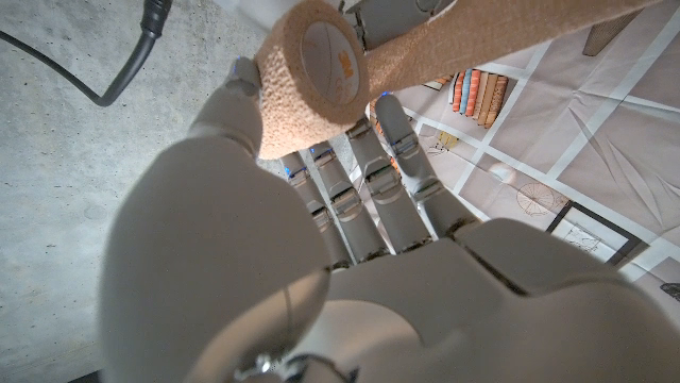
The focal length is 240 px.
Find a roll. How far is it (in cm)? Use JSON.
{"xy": [310, 62], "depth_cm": 9.9}
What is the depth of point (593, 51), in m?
0.42
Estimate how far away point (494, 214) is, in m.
0.58
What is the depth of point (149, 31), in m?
0.16
